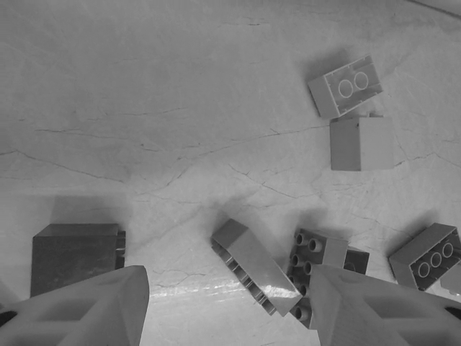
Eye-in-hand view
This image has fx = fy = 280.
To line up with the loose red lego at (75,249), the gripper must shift left.
